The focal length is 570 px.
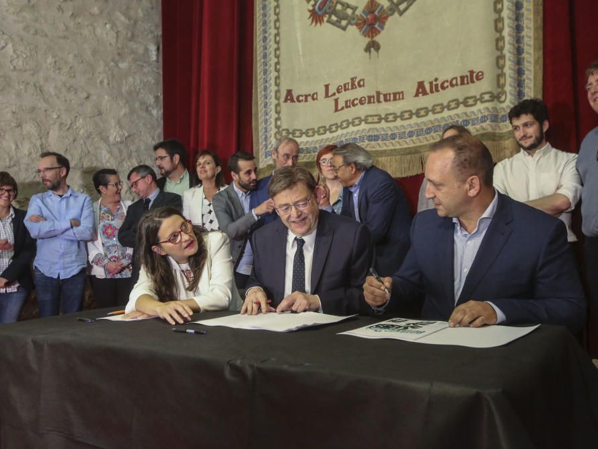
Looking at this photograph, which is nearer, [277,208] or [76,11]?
[277,208]

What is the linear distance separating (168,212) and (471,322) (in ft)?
4.54

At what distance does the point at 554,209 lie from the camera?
3028mm

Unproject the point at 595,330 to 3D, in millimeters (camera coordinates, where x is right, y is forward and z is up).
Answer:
(1547, 3011, -554)

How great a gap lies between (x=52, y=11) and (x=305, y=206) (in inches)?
143

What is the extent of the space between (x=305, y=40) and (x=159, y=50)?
182cm

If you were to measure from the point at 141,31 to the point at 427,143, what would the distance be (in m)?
3.17

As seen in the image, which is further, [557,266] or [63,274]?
[63,274]

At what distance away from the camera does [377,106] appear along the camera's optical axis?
4259 millimetres

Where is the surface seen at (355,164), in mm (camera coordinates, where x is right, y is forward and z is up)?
(352, 3565, 373)

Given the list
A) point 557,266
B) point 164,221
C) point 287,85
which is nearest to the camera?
point 557,266

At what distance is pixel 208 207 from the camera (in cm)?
418

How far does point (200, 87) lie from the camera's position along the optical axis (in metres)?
5.35

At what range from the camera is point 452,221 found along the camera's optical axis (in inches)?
81.4

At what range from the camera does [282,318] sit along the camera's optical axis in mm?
1851

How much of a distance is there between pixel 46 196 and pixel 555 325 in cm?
362

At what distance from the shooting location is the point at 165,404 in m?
1.39

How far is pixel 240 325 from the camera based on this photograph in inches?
68.7

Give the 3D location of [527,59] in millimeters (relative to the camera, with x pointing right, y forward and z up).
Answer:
(1461, 3679, 1053)

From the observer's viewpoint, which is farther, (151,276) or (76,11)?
(76,11)

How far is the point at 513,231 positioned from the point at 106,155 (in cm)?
412

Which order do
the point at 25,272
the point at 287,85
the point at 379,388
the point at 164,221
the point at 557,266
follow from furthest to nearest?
the point at 287,85, the point at 25,272, the point at 164,221, the point at 557,266, the point at 379,388

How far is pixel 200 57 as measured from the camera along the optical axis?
5369mm
